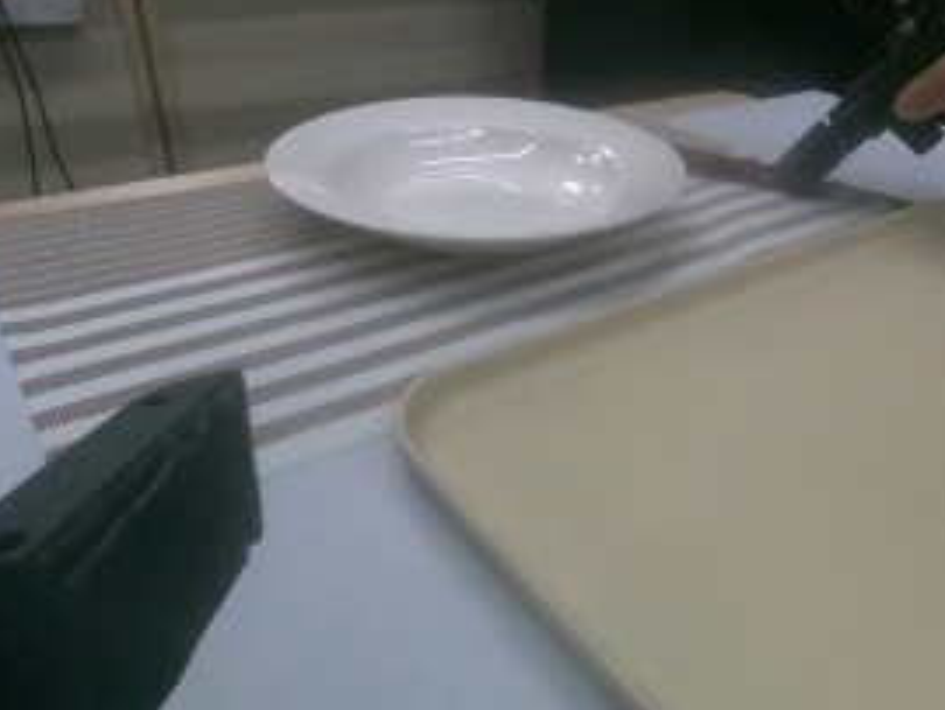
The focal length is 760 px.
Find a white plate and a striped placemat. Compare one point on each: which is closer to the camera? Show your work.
White plate: at (460, 173), depth: about 44.7 cm
Striped placemat: at (152, 288), depth: about 32.8 cm
Comparison: 32.8 < 44.7
Closer to the camera: striped placemat
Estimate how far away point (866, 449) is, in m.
0.257
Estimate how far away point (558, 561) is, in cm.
20.8
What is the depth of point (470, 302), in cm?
33.1
